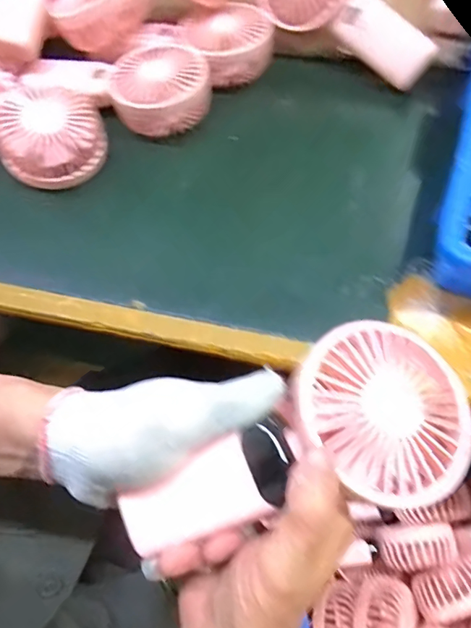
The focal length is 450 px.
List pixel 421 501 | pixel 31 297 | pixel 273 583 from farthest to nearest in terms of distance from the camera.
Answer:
pixel 31 297 → pixel 421 501 → pixel 273 583

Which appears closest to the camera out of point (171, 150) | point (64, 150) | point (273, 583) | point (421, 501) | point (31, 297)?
point (273, 583)

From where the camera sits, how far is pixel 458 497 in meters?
0.52

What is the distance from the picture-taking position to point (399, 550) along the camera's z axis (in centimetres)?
51.2

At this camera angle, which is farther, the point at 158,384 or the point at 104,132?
the point at 104,132

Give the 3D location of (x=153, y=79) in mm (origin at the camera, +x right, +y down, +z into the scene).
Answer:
(-75, -211, 407)

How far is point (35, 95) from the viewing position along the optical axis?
0.38m

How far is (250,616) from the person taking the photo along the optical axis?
0.19m

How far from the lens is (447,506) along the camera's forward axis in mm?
517

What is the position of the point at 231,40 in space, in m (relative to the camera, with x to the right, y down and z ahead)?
(-0.004, -0.262, 0.434)

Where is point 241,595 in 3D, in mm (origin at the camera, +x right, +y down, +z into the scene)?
(2, 122, 195)

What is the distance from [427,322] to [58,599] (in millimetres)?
307

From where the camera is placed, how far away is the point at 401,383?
22.4 centimetres

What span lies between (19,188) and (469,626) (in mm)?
649

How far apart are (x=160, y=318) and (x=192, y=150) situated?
0.605 feet

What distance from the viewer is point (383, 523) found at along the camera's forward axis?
55.9cm

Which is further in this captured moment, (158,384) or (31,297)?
(31,297)

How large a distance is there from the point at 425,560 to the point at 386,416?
39.6cm

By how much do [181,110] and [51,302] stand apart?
0.20m

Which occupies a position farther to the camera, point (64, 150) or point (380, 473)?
point (64, 150)

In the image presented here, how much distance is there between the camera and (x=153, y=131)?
1.417 ft

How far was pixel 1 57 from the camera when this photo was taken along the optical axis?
41.3 centimetres

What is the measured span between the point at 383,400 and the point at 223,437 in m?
0.08
